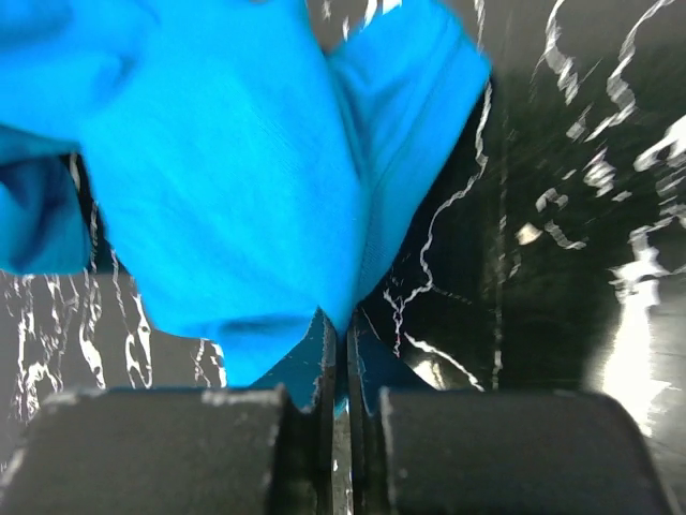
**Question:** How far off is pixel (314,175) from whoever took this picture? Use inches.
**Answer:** 6in.

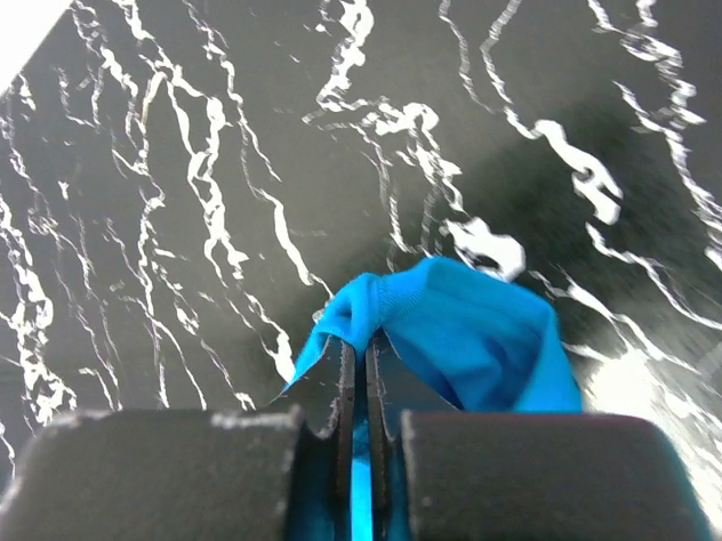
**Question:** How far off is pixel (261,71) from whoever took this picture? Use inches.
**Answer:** 11in.

